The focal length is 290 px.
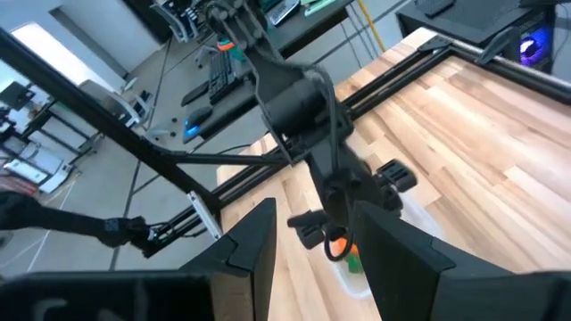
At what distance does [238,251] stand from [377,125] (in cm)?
68.3

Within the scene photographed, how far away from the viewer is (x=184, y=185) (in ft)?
2.427

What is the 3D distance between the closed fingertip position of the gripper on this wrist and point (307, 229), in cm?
30.1

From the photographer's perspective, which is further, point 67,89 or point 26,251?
point 26,251

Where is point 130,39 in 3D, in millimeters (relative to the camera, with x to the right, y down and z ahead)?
(-2885, -2317, 5424)

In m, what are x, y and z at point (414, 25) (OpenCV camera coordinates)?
(0.560, -0.583, 1.222)

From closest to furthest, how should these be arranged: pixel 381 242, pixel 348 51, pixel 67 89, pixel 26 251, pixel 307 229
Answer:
pixel 381 242 → pixel 307 229 → pixel 67 89 → pixel 348 51 → pixel 26 251

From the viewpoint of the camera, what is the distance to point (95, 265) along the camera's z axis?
2708 mm

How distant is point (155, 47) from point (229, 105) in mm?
5535

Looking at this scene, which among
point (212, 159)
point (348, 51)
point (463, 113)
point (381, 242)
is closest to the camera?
point (381, 242)

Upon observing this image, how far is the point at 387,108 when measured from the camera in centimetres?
71.6

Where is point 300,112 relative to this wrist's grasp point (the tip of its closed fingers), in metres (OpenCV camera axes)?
(0.008, -0.071, 0.200)

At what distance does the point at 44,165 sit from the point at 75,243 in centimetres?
247.8

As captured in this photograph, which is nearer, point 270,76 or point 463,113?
point 270,76

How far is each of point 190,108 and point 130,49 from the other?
17.479ft

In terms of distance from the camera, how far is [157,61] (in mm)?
5570

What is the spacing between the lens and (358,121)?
2.436ft

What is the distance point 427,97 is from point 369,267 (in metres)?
0.677

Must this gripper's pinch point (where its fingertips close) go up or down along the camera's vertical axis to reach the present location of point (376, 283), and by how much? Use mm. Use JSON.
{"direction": "down", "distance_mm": 19}

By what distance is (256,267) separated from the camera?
0.063 m

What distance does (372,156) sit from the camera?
64.9cm

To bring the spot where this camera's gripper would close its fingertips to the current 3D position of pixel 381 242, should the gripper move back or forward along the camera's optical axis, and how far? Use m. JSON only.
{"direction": "back", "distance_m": 0.026}

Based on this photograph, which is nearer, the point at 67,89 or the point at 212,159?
the point at 67,89

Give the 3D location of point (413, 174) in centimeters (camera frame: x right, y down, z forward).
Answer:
(17.2, 1.6, 37.9)

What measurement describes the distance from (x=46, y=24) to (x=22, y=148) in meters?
2.090

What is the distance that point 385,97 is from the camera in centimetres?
73.8

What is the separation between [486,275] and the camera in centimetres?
5.6
